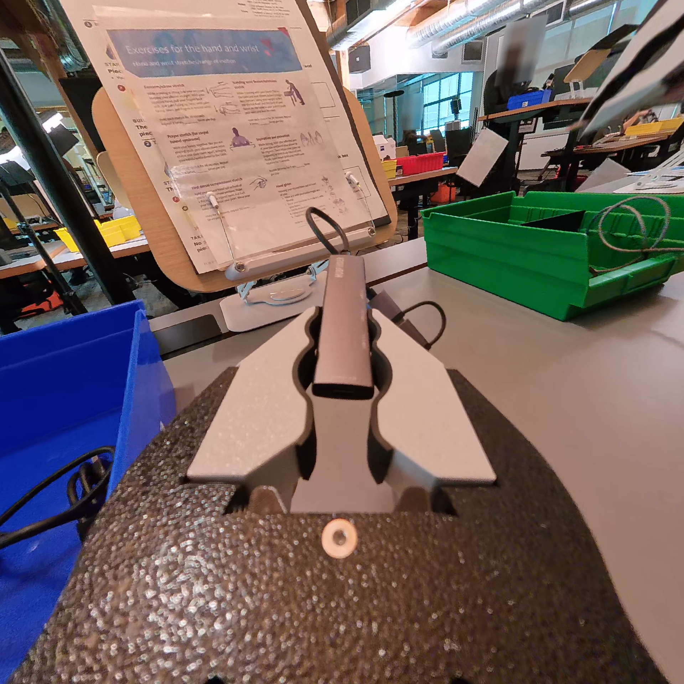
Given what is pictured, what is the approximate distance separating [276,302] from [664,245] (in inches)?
21.37

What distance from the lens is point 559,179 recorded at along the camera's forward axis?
334.7cm

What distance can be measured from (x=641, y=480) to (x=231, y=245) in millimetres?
398

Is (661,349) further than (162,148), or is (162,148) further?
(162,148)

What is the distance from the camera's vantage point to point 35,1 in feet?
11.32

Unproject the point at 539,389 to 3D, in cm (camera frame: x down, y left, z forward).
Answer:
(4.2, -17.5, 25.5)

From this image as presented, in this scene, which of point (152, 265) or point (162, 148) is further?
point (152, 265)

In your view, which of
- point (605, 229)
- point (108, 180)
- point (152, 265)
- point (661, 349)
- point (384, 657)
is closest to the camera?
point (384, 657)

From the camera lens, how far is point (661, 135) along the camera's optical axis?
3304 mm

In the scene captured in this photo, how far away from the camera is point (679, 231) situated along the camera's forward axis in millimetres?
358

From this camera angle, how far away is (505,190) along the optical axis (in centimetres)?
302.4

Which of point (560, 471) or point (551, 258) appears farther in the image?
point (551, 258)

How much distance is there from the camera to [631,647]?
0.04 m

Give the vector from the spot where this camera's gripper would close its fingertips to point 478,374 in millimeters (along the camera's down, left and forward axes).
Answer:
(47, -134, 128)

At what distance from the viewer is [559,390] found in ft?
0.82

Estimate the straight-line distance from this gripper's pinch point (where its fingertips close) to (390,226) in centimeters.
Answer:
34.0

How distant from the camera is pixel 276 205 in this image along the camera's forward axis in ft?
1.19

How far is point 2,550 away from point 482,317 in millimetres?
476

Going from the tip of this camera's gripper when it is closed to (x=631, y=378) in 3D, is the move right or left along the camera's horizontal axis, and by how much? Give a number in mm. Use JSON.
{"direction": "right", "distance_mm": 252}

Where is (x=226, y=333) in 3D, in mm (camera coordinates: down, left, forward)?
(-12, 173, 429)

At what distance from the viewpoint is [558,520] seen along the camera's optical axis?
0.185ft

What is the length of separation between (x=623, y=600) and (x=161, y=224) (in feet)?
1.47

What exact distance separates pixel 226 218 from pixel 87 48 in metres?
0.20

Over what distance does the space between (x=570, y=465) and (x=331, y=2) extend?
24.942 feet

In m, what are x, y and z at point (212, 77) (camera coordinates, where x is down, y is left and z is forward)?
(-0.314, 0.154, 0.341)

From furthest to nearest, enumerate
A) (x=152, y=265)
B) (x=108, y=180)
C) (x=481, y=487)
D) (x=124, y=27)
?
(x=152, y=265) > (x=108, y=180) > (x=124, y=27) > (x=481, y=487)

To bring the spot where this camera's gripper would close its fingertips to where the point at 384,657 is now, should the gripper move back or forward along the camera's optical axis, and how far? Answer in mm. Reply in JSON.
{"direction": "back", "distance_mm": 114}
